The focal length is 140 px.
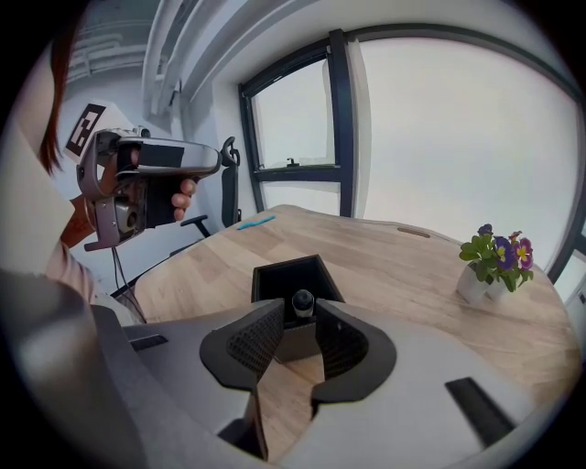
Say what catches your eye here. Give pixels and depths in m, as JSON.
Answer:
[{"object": "pen holder", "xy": [275, 278], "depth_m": 0.175}, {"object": "marker", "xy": [303, 300], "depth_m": 0.107}]

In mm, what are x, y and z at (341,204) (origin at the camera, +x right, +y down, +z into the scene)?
(252, -180, 826)

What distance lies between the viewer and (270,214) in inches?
26.43

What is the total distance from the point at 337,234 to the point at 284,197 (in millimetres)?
845

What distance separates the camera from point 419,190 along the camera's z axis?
0.598 m

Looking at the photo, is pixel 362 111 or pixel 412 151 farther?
pixel 362 111

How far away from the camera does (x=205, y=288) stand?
28.4cm

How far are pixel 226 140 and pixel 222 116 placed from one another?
0.488 m

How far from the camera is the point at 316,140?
81.7 cm

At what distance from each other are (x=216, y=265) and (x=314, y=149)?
35.43 inches

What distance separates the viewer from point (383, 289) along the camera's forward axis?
24.1 cm

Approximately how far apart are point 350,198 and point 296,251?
555 millimetres

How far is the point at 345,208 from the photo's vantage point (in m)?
0.819

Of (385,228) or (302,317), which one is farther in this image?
(385,228)

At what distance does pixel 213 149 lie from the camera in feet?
0.363

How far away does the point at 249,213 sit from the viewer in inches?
52.70

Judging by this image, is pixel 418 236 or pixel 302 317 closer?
pixel 302 317

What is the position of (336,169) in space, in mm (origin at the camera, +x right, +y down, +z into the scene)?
(218, -386, 776)
